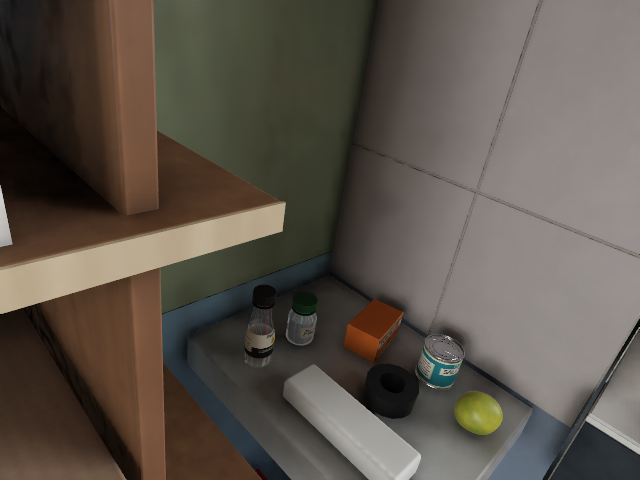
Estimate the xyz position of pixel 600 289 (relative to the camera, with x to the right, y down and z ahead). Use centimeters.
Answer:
(37.3, 6.6, 58.6)

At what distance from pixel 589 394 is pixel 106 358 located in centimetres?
64.2

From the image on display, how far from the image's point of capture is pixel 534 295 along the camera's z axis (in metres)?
0.650

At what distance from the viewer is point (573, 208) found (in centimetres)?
58.5

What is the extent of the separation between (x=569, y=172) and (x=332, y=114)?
376mm

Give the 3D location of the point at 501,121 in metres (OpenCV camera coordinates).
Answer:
(0.258, -0.168, 0.626)

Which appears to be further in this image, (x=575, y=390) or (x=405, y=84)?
(x=405, y=84)

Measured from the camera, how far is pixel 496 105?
624mm

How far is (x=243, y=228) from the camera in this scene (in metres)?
0.230

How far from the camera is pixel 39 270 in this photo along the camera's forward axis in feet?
0.539

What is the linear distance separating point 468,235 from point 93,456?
1.919ft

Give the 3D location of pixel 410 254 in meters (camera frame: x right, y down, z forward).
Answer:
(0.163, 0.026, 0.792)

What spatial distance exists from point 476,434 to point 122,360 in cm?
54.5

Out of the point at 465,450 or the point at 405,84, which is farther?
the point at 405,84

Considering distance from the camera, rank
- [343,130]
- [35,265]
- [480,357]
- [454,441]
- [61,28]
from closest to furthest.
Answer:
1. [35,265]
2. [61,28]
3. [454,441]
4. [480,357]
5. [343,130]

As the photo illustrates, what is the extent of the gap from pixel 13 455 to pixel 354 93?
0.682 m

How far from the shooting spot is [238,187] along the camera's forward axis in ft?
0.830

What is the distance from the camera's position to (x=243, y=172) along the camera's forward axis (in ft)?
2.208

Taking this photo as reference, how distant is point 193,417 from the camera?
1.830 feet

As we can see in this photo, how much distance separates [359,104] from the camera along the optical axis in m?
0.794

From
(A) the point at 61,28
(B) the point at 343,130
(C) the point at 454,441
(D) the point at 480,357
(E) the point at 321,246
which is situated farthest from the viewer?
(E) the point at 321,246

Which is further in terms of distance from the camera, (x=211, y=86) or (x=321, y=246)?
(x=321, y=246)

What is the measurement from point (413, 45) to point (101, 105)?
60.8cm
